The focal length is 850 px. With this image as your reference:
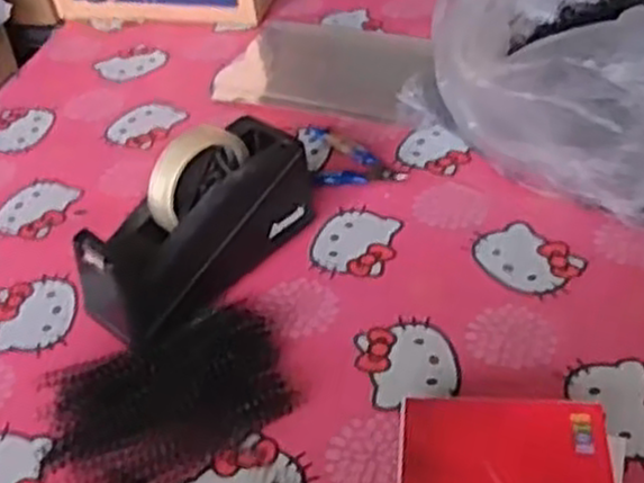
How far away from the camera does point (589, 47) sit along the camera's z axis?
667mm

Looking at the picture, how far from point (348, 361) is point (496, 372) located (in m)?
0.111

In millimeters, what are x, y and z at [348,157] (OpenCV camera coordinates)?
(27, -85, 854)

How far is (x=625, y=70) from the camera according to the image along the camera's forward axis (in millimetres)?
655

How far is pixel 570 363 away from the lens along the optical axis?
0.647 m

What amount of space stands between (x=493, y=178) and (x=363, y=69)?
12.70 inches

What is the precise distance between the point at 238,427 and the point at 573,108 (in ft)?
1.188

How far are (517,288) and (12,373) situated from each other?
414 mm

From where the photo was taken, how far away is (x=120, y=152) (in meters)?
0.918

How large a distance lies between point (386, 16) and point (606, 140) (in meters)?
0.455

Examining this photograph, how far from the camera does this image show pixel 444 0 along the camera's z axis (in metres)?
0.880

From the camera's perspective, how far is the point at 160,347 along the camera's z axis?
67.7 cm

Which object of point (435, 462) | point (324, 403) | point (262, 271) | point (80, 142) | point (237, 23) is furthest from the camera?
point (237, 23)

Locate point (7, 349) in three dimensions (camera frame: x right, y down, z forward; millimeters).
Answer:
(-260, 88, 721)

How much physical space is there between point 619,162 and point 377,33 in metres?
0.443

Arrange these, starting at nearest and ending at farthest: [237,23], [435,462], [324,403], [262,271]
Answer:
[435,462]
[324,403]
[262,271]
[237,23]

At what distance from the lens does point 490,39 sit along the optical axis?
819mm

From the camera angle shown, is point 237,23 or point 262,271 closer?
point 262,271

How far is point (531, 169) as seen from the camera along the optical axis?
0.753m

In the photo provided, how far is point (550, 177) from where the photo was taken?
0.734 metres

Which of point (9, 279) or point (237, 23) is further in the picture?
point (237, 23)

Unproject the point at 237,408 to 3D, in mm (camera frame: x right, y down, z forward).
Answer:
(-61, 121, 638)

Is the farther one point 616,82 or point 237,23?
point 237,23
